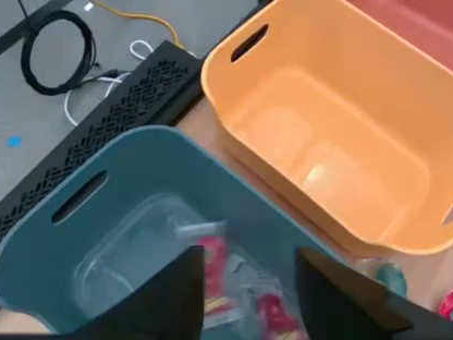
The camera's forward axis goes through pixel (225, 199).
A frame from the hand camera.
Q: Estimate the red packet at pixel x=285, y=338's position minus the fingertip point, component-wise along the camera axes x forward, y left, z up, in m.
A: (0.140, -0.033, -0.079)
